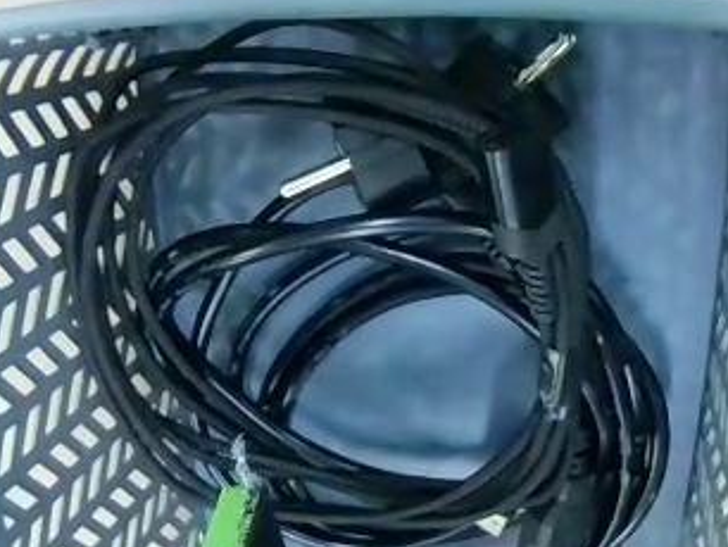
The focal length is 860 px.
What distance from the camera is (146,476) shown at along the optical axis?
323 mm

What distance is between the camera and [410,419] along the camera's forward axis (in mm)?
320

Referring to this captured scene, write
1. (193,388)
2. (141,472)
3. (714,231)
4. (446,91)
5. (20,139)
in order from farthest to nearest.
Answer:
(141,472) → (193,388) → (714,231) → (20,139) → (446,91)

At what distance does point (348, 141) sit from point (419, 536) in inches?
6.37

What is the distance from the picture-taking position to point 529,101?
237 mm

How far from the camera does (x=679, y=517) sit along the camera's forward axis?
0.305 m

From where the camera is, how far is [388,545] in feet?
1.040

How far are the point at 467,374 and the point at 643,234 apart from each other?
0.267 ft

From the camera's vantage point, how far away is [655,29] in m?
0.245

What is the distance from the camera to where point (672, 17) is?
0.132 meters

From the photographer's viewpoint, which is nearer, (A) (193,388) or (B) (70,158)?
(B) (70,158)

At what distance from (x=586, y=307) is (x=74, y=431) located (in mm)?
171

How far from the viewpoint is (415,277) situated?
0.953 ft

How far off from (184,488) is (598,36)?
0.219 meters

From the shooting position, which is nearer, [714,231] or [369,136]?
[369,136]

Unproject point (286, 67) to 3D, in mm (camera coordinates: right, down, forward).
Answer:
(-22, -58, 238)

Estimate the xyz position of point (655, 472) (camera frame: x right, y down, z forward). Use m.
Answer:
(0.098, 0.067, 0.273)

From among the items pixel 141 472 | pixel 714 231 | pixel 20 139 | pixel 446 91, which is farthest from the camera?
pixel 141 472

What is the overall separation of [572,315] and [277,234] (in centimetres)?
8.7

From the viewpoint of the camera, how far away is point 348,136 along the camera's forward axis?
222mm

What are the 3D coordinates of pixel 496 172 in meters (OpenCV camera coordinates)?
(0.033, -0.025, 0.213)

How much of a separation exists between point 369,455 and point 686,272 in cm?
14.0

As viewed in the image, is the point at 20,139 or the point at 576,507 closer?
the point at 20,139
